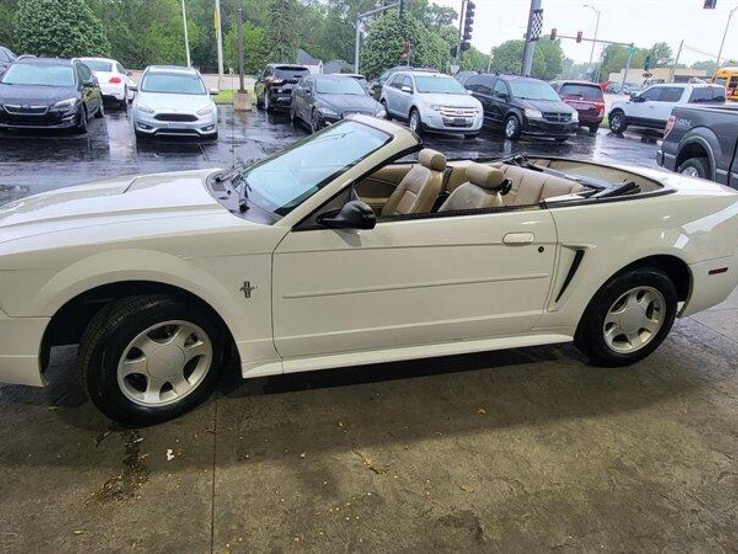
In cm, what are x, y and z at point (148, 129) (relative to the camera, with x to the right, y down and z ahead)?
(-441, -296, 1120)

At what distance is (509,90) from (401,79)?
3.20 metres

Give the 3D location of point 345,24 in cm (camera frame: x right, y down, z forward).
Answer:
(-333, -3541, 7833)

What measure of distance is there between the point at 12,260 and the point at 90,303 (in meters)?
0.46

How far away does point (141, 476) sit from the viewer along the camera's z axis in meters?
2.55

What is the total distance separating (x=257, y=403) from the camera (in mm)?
3117

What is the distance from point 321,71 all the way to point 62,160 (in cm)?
4474

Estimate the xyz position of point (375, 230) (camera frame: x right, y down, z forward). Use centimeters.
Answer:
(3, -24, 283)

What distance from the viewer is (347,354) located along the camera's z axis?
303 centimetres

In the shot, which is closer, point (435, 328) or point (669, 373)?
point (435, 328)

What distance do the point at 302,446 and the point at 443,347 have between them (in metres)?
0.96

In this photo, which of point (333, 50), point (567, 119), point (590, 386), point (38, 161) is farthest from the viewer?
point (333, 50)

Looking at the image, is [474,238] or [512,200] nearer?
[474,238]

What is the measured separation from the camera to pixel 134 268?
256cm

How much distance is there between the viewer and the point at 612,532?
2.42m

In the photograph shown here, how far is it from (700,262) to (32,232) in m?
3.89

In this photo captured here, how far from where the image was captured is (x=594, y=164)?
4599 millimetres

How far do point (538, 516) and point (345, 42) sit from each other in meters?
82.9

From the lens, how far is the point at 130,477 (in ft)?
8.34

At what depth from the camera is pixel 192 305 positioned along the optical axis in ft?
8.96

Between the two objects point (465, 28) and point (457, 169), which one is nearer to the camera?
point (457, 169)

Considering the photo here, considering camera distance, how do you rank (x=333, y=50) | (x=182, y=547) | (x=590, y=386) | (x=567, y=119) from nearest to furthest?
1. (x=182, y=547)
2. (x=590, y=386)
3. (x=567, y=119)
4. (x=333, y=50)

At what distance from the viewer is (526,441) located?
2964mm
